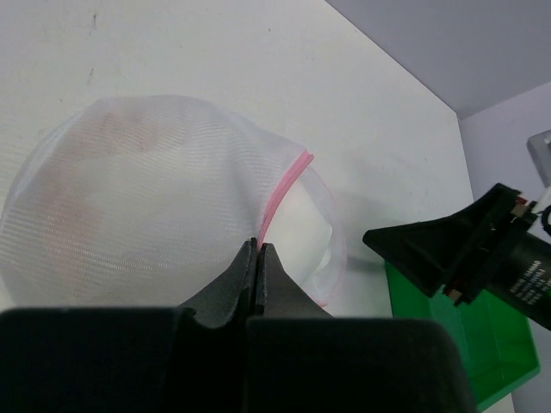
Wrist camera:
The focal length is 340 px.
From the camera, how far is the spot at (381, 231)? It's 30.2 centimeters away.
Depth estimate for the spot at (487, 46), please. Close to 64.5 centimeters.
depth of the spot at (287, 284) 9.6 centimeters from the camera.
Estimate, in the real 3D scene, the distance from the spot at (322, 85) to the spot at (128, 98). Close to 29.1 centimeters.
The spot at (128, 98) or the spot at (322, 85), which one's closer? The spot at (128, 98) is the nearer one.
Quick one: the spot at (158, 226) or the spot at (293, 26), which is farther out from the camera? The spot at (293, 26) is more distant.
